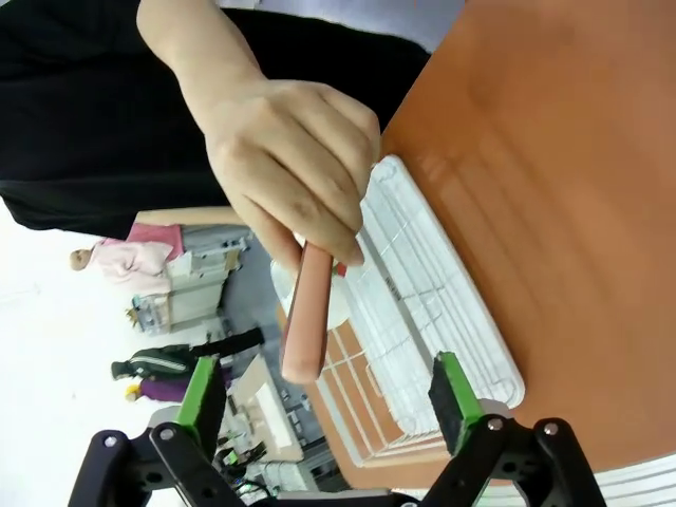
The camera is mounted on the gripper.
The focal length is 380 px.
[request] How far back is the surface at 89,377 relative to the surface at 410,170, as seen by the camera? Use metres.
[reply] I'd say 2.875 m.
[request] Which is nearer in depth, the surface at 657,281 or the surface at 614,459?
[reply] The surface at 657,281, it seems.
[request] From this vantage point, how far off is the surface at 111,311? Use metres.
[reply] Maybe 3.995 m.
[request] Depth of the surface at 145,124 from the viewer? Use metres.
[reply] Approximately 0.532 m.
[request] Please compute the straight-line distance between the surface at 89,377 and the surface at 111,311. Use metres.
[reply] It's about 0.863 m.
[request] Length of the straight line joining the surface at 657,281 and the surface at 15,338? Use metres.
[reply] Around 4.987 m, point to point.
[request] How far into the scene is the surface at 15,338, counting from the camera? Use metres.
[reply] Roughly 3.185 m from the viewpoint.
